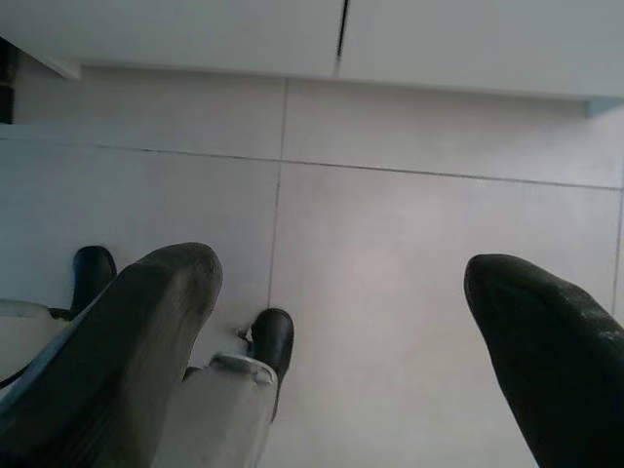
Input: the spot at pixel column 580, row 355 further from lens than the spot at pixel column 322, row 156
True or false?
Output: false
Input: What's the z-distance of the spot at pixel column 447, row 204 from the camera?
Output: About 65.4 cm.
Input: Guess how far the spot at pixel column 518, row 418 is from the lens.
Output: The depth is 8.1 cm.
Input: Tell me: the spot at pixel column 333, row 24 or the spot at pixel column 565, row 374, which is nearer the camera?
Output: The spot at pixel column 565, row 374 sits closer.
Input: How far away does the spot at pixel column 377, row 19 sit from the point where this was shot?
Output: Maybe 45.7 cm.
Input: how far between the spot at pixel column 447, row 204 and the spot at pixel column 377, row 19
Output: About 31.9 cm apart.
